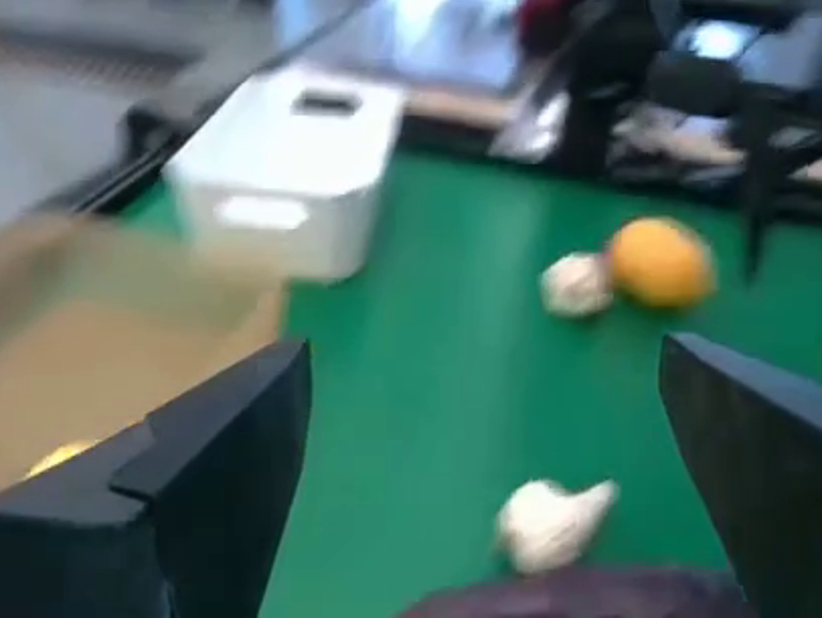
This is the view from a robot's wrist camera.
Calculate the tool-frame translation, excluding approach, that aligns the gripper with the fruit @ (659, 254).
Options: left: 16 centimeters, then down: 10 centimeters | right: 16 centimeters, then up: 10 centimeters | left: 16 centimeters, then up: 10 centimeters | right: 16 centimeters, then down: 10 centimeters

right: 16 centimeters, then down: 10 centimeters

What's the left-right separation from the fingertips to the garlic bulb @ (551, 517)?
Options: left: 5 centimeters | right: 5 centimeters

right: 5 centimeters

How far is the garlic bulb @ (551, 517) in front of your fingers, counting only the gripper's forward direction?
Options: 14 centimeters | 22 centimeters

14 centimeters

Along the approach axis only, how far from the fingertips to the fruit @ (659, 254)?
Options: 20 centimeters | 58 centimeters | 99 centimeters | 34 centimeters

34 centimeters

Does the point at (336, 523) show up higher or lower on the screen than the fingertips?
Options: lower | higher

lower

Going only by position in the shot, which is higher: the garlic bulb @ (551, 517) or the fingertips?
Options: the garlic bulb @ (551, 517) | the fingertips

the fingertips

